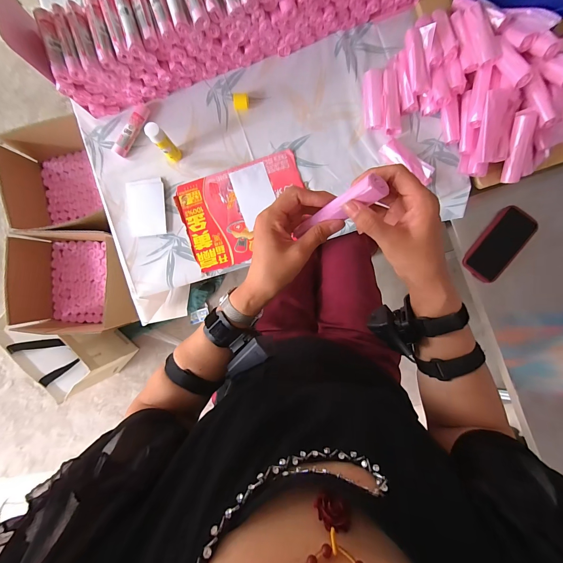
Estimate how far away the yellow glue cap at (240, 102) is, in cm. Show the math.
Edges: (240, 92), (240, 111)
Actual size parallel to the image plane ≈ 4.1 cm
Apparent size = 111 - 92 = 19 px
Focal length ≈ 280 px
Depth = focal length · actual size / apparent size = 280 · 4.1 / 19 = 60.4 cm
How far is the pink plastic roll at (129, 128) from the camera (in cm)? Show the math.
Edges: (146, 104), (117, 154)
Actual size parallel to the image plane ≈ 12.8 cm
Apparent size = √((146 - 117)² + (154 - 104)²) = 58 px
Depth = focal length · actual size / apparent size = 280 · 12.8 / 58 = 61.8 cm
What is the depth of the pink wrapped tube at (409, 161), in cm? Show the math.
Edges: (383, 145), (430, 182)
Actual size parallel to the image plane ≈ 12.7 cm
Apparent size = √((430 - 383)² + (182 - 145)²) = 60 px
Depth = focal length · actual size / apparent size = 280 · 12.7 / 60 = 59.3 cm
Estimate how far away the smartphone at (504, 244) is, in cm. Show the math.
Edges: (525, 212), (473, 276)
Actual size parallel to the image plane ≈ 18.5 cm
Apparent size = √((525 - 473)² + (276 - 212)²) = 82 px
Depth = focal length · actual size / apparent size = 280 · 18.5 / 82 = 63.2 cm
